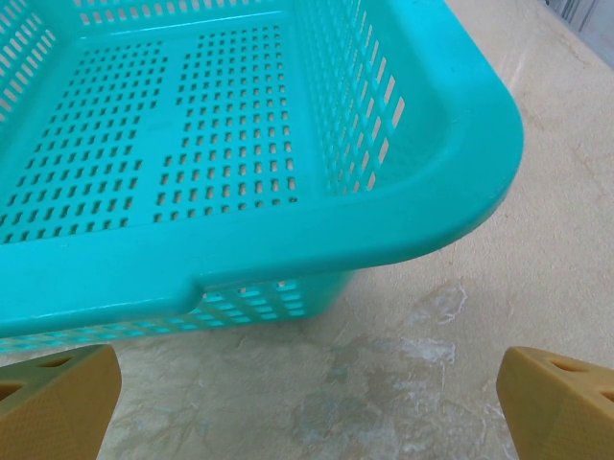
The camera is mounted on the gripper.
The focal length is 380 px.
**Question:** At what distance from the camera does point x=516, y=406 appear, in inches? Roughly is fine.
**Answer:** ~3 inches

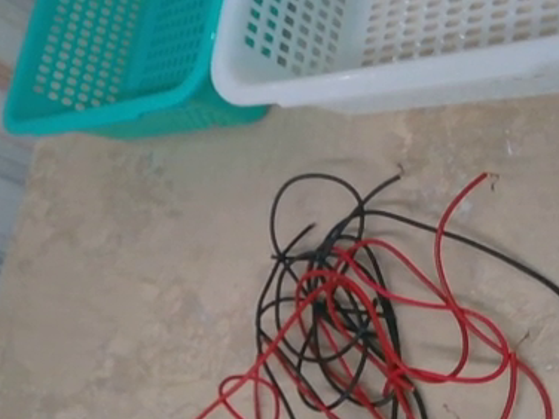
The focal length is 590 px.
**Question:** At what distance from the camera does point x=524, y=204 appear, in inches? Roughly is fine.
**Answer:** ~13 inches

